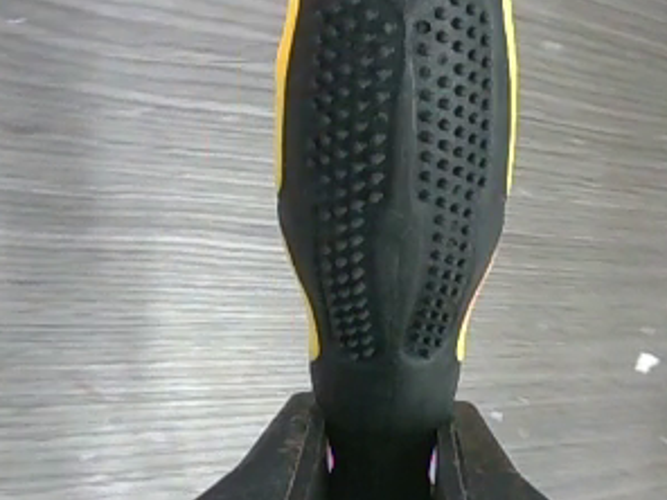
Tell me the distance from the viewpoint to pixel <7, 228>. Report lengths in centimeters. 21.3 centimeters
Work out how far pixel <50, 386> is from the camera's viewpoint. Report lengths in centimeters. 21.9 centimeters
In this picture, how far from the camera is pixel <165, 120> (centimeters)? 23.4 centimeters
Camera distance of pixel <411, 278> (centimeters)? 10.6 centimeters
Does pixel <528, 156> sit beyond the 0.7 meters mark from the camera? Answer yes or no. no
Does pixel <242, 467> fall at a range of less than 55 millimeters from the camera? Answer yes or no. no
